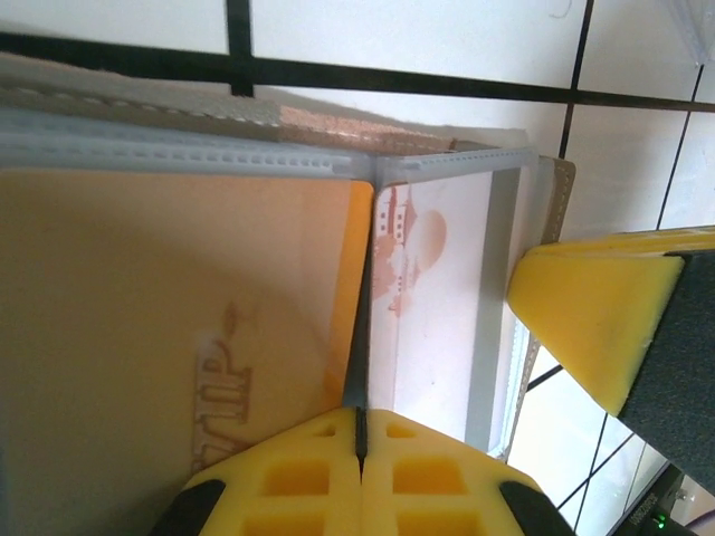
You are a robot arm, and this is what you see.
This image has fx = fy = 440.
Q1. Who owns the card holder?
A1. I can't tell who owns it from the photo.

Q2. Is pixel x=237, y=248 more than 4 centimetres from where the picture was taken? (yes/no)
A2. Yes

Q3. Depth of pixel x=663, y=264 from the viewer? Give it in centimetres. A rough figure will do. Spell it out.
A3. Eight centimetres

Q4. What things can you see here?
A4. Card holder with plastic sleeves, cards, yellow gripper fingers, yellow and black object, black device with a green light, white tiled floor

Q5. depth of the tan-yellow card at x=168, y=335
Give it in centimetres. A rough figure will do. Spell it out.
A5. Six centimetres

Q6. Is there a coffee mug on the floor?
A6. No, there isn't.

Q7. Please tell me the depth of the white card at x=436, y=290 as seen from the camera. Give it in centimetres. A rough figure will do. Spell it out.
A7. Ten centimetres

